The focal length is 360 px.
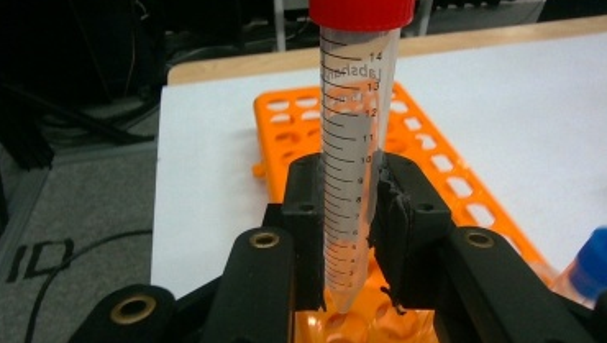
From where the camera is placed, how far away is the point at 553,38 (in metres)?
0.531

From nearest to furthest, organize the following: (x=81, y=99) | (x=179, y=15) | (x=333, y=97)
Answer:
(x=333, y=97) → (x=81, y=99) → (x=179, y=15)

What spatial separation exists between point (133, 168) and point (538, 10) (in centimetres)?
262.6

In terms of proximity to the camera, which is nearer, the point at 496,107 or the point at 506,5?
the point at 496,107

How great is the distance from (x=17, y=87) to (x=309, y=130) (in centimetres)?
126.0

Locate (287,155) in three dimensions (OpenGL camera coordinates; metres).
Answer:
(-0.010, 0.011, -0.235)

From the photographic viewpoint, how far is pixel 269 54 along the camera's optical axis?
494 millimetres

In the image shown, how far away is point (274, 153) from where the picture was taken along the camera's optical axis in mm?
233

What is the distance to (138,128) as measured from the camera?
1.382m

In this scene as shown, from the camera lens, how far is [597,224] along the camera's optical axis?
0.245m

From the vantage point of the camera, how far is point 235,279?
0.060 meters

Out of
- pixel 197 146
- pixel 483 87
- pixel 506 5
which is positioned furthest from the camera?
pixel 506 5

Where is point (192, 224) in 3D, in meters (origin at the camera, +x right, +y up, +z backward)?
(-0.078, -0.037, -0.255)

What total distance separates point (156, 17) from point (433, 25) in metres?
1.570

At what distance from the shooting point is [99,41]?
1222mm

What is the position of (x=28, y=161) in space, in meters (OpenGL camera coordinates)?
(-0.919, 0.033, -1.220)

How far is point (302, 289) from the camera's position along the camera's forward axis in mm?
81

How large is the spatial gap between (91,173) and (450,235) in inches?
54.01

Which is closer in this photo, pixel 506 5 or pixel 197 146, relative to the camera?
pixel 197 146

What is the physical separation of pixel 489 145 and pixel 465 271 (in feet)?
0.948

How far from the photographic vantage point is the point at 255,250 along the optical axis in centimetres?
6.8

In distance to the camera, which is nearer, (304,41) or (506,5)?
(304,41)

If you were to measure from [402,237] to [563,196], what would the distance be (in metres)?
0.262
